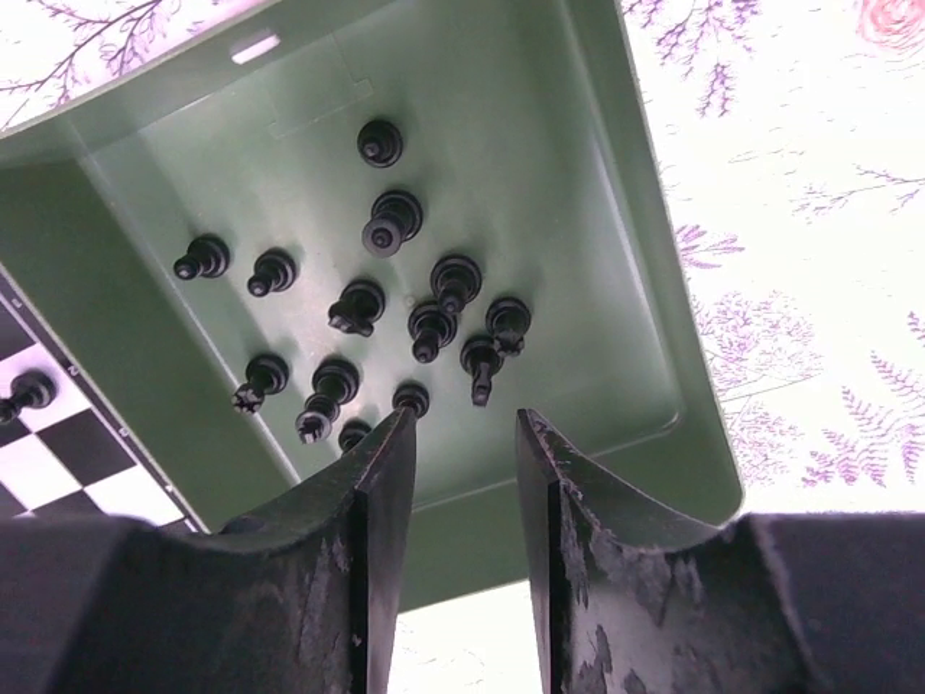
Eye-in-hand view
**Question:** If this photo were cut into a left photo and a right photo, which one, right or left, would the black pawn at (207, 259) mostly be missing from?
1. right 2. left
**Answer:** 1

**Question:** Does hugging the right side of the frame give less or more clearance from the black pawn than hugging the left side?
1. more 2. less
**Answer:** 1

